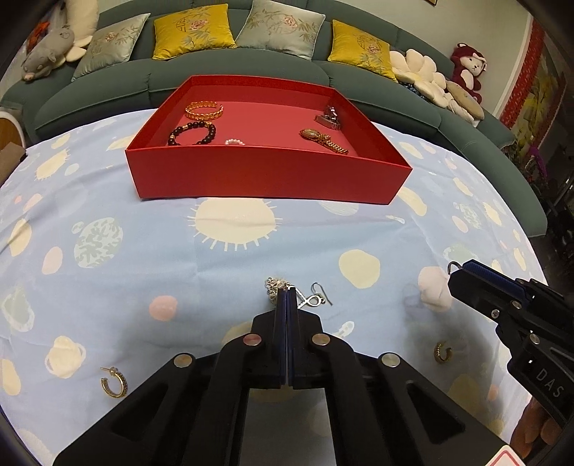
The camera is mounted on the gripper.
Of the spot at pixel (407, 116) and the tablecloth at pixel (144, 251), the more remote from the camera is the spot at pixel (407, 116).
Of the spot at pixel (359, 84) and the spot at pixel (196, 148), the shallower in depth is the spot at pixel (196, 148).
The distance between the camera and the spot at pixel (286, 235) comes out to 16.0 centimeters.
As the crow flies, the spot at pixel (364, 352) to the silver drop earring at pixel (311, 299) is 4.9 centimeters.
In camera coordinates, the silver drop earring at pixel (311, 299) has a depth of 13.8 centimeters.
Depth-wise, of the spot at pixel (364, 352) and the spot at pixel (261, 130), the nearer is the spot at pixel (364, 352).
Looking through the camera, the spot at pixel (307, 53) is about 84.8 centimeters away.
